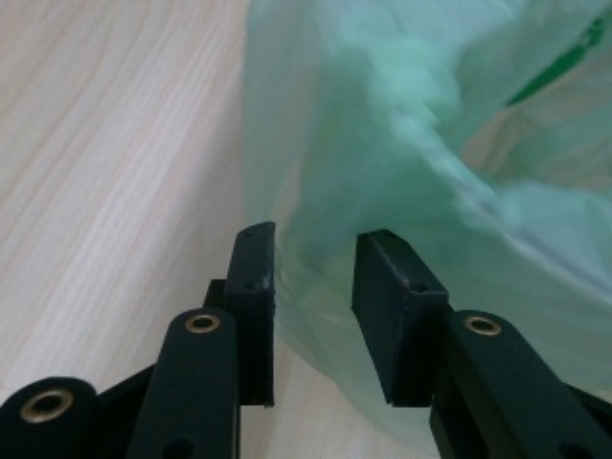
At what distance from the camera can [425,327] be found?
79 mm

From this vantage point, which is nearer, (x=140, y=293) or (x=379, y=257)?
(x=379, y=257)

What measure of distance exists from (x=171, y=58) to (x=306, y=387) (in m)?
0.227

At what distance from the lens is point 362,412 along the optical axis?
0.201 metres

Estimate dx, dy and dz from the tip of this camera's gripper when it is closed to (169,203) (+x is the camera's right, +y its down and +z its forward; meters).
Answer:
(-0.081, -0.023, 0.122)

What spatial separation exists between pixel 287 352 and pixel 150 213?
110 mm

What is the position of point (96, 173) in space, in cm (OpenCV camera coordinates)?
(-12.5, -3.4, 23.9)

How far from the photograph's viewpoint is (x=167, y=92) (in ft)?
0.872

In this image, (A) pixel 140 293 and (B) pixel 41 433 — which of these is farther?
(A) pixel 140 293

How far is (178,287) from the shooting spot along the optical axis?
0.715 feet

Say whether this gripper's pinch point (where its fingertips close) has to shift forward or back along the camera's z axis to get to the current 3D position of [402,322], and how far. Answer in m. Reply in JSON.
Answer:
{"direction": "back", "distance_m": 0.035}

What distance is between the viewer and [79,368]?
0.649 feet

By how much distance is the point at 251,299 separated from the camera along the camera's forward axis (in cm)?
7.7

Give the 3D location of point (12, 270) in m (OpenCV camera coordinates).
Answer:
(-0.158, 0.022, 0.212)

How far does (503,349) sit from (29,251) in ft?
0.776

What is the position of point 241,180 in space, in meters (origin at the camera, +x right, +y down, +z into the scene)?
(-0.038, -0.029, 0.244)

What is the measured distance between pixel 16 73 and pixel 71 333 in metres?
0.182

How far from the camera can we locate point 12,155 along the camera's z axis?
0.782 feet

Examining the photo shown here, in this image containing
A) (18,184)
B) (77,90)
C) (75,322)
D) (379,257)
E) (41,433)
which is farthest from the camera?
(77,90)

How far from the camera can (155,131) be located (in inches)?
9.99

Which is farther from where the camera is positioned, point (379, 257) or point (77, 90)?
point (77, 90)

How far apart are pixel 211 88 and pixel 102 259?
0.130 meters

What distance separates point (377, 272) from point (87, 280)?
0.181 meters

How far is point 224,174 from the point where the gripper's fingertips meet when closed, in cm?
14.7

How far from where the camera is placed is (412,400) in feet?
0.273

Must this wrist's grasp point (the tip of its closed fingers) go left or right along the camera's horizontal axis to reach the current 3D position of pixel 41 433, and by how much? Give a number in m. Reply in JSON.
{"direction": "left", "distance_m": 0.036}

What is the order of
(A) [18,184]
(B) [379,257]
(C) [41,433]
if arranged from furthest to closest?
(A) [18,184] > (B) [379,257] > (C) [41,433]
